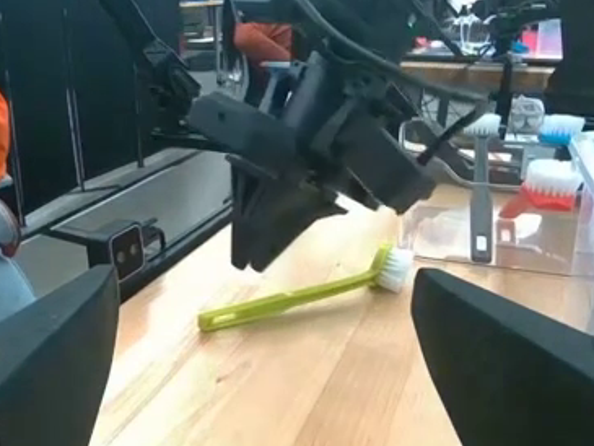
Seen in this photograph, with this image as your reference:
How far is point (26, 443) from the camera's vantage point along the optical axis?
6.4 cm

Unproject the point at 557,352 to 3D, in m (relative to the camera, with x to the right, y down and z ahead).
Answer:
(0.034, 0.017, 0.075)

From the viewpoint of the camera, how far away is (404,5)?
320mm

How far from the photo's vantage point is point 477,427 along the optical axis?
9.0 cm

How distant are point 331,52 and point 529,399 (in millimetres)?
262

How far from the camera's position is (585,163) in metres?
0.400

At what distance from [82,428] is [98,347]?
0.53 inches

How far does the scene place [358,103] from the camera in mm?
322

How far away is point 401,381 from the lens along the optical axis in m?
0.370

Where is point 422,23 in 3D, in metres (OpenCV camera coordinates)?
(0.074, -0.121, 0.332)

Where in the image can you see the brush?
[298,298]

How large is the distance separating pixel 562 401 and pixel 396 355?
1.096ft

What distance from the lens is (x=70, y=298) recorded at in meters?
0.084

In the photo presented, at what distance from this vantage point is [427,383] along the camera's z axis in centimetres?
37.0
